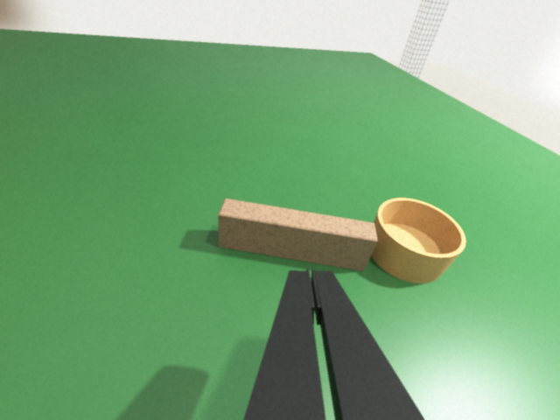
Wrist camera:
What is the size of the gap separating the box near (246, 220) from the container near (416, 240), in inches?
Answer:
~0.2 inches
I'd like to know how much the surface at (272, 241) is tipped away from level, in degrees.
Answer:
~90 degrees
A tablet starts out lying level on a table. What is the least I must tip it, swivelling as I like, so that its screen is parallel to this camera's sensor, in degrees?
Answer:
~50 degrees
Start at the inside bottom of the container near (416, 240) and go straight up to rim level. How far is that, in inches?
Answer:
~1.0 inches
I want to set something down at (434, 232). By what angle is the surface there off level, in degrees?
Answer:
~86 degrees
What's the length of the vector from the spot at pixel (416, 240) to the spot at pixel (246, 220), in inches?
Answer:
~5.5 inches
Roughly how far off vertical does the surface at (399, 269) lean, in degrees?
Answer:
~4 degrees
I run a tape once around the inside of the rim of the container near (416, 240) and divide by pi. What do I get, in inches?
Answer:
~2.2 inches
